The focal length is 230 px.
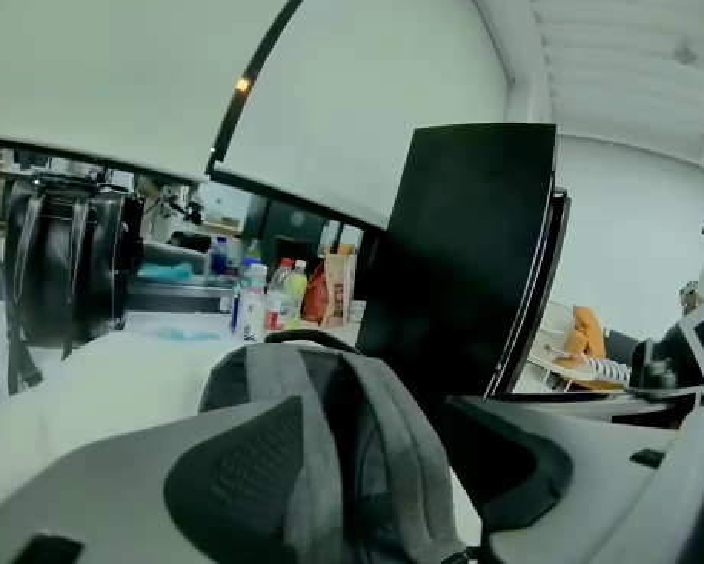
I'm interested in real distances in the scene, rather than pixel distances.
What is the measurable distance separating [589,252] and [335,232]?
251.2 cm

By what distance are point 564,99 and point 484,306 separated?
2.978 meters

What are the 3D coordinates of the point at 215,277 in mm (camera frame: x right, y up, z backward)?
(-515, 17, -828)

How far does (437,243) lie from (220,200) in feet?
2.751

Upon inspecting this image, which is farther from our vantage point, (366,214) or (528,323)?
(366,214)

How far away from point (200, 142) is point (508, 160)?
2.177 feet

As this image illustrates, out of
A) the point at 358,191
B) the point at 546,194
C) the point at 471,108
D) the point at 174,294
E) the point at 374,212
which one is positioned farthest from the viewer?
the point at 471,108

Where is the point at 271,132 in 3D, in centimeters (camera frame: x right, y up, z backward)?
(-21.6, 38.4, -53.4)

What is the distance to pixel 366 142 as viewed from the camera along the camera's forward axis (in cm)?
73.3

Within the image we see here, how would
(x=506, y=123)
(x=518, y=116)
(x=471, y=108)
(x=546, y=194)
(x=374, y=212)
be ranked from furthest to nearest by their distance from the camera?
(x=518, y=116), (x=471, y=108), (x=374, y=212), (x=506, y=123), (x=546, y=194)

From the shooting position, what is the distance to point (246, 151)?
0.514 meters

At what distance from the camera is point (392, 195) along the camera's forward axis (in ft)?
2.945

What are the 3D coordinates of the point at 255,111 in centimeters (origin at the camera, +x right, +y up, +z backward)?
(-24.8, 42.1, -48.9)

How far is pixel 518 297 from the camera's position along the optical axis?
35.5 centimetres

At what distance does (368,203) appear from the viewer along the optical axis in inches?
32.66

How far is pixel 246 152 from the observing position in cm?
51.6

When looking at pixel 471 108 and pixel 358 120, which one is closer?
pixel 358 120

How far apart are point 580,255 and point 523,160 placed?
7.903ft

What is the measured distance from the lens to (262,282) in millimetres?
542

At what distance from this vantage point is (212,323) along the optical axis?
59.6 cm

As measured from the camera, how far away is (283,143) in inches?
22.25

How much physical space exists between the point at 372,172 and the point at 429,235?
0.438 metres
